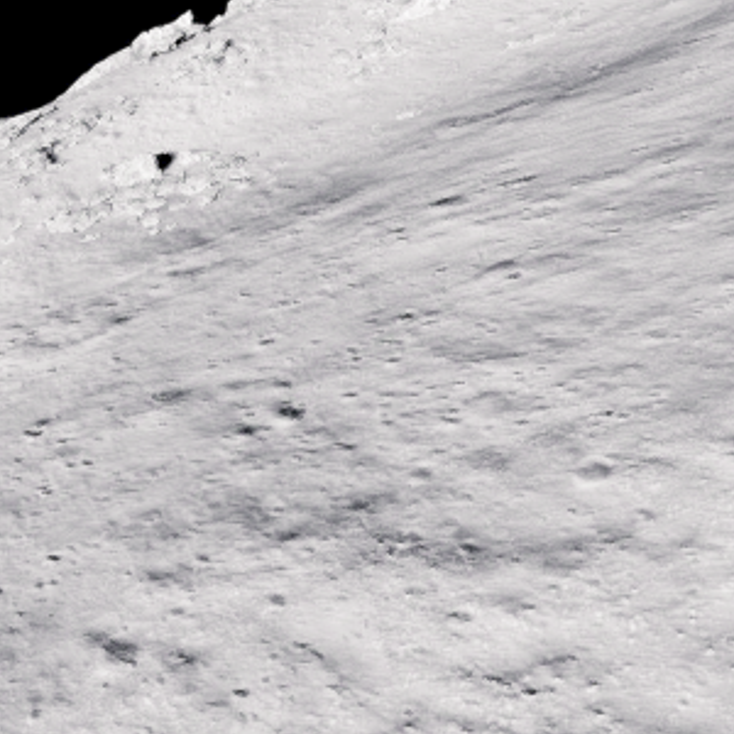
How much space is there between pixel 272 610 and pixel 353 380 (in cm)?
605

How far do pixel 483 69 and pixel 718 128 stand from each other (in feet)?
62.7

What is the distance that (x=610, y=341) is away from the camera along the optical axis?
48.7 ft

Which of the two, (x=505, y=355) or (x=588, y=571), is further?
(x=505, y=355)

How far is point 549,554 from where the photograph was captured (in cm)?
1128

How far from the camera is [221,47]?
159 feet

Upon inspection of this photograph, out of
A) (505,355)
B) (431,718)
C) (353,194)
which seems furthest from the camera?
(353,194)

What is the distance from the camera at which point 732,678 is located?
29.9ft

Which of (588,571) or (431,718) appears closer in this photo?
(431,718)

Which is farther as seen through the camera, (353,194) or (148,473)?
(353,194)

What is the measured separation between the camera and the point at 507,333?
53.1 ft

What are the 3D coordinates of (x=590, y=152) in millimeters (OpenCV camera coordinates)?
(5886, -5890, 22563)

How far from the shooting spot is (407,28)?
4429cm

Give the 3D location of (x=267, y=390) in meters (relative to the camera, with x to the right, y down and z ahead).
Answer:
(-2.33, 0.50, 17.54)

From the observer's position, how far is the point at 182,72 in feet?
155

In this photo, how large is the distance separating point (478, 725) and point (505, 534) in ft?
9.97

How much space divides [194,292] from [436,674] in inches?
704

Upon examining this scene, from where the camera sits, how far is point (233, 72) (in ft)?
152

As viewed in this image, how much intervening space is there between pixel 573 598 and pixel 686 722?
200cm

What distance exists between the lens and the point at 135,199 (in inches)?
1430

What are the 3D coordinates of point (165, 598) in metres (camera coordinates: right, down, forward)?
(-3.42, 3.84, 12.75)

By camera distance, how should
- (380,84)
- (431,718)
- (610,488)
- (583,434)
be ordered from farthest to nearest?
(380,84)
(583,434)
(610,488)
(431,718)

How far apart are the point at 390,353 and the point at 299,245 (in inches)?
379
